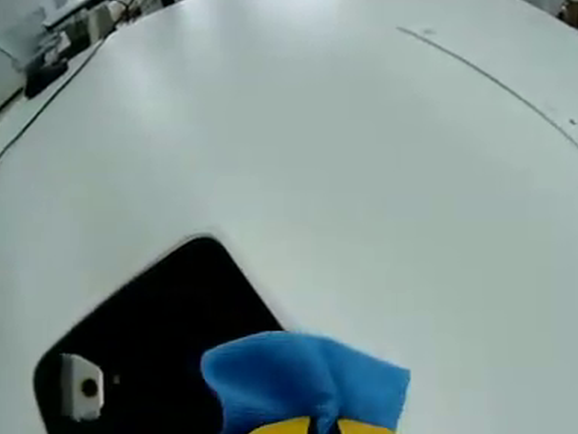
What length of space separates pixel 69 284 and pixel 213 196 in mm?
119

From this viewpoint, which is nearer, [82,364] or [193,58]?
[82,364]

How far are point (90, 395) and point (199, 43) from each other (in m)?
0.40

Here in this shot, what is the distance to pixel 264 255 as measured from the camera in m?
0.17

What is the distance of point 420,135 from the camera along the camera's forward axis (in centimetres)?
21.7

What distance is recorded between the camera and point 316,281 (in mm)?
161

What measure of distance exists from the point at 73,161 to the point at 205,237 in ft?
0.64

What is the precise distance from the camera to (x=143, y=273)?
171mm

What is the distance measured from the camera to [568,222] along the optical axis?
164 millimetres

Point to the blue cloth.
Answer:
(305, 369)

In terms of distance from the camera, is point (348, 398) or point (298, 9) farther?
point (298, 9)

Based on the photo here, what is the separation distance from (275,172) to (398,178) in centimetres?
7.8

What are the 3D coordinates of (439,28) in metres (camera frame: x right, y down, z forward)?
(0.190, -0.266, 0.346)

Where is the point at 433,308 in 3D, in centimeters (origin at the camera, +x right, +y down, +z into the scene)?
(7.2, 4.4, 14.5)

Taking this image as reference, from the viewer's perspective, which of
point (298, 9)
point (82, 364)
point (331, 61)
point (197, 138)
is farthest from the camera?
point (298, 9)

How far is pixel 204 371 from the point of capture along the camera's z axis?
125 mm

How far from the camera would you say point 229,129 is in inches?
9.47

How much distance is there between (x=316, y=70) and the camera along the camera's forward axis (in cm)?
28.1
